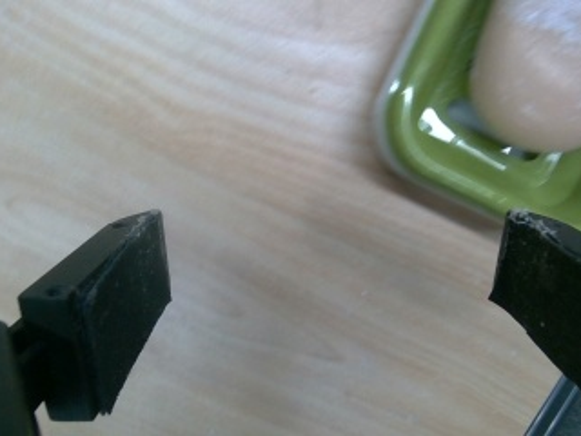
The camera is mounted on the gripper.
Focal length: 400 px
[request] How far does the spot at (472,364) lie from the point of view of this shot in meters? Roughly is fine. Tell me briefly.
[reply] Looks like 0.18 m.
[request] What's the depth to the spot at (82,64) in meters? Roughly is fine. Tell me briefly.
[reply] Roughly 0.16 m.
[request] How far are the spot at (443,333) and the spot at (204,177) from each other in meters? Roughly is fine. Tell me briefly.
[reply] Looks like 0.13 m.
